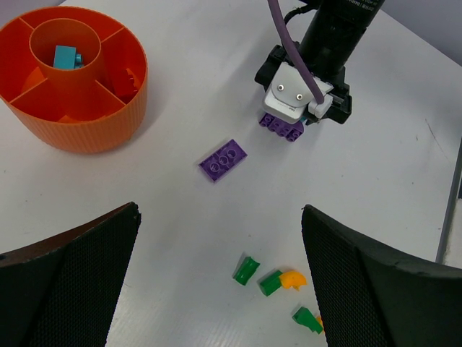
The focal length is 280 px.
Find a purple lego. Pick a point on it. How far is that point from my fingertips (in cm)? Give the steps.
Where the fingertips would meet: pixel (218, 209), depth ≈ 14.9 cm
Purple lego: pixel (225, 158), depth ≈ 38.2 cm
Forward = object depth − fingertip depth = 38.2 − 14.9 = 23.3 cm
Right of the fingertips ≈ 0.0 cm
Down from the fingertips ≈ -4.0 cm
Straight-line distance = √(forward² + right² + down²) = √(23.3² + 0.0² + (-4.0)²) = 23.6 cm
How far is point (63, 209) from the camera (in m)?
0.328
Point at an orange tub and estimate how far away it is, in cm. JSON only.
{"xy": [71, 108], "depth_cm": 31.8}
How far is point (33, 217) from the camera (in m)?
0.317
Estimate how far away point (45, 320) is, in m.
0.076
